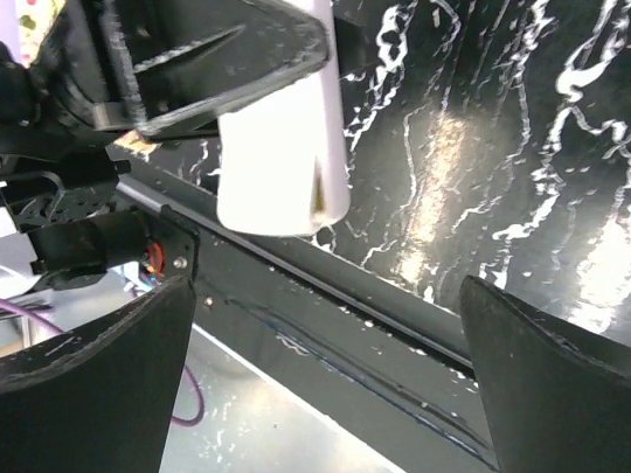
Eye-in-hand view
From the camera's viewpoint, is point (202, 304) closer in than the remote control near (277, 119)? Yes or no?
no

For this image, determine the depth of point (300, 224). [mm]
about 161 mm

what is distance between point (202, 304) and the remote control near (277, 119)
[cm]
about 40.2 cm

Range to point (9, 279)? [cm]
about 40.9 cm

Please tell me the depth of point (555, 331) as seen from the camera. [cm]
about 9.4 cm

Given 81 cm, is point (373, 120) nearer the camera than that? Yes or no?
yes

